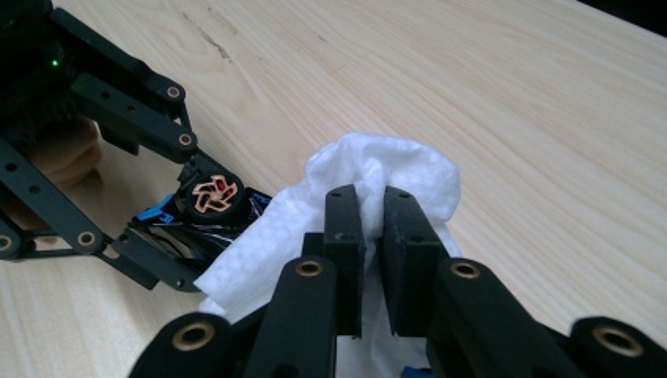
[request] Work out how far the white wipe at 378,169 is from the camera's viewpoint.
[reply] around 98 millimeters
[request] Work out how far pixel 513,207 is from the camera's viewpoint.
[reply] around 203 millimeters
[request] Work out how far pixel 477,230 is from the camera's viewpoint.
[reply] around 194 millimeters
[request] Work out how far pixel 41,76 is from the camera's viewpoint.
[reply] around 128 millimeters
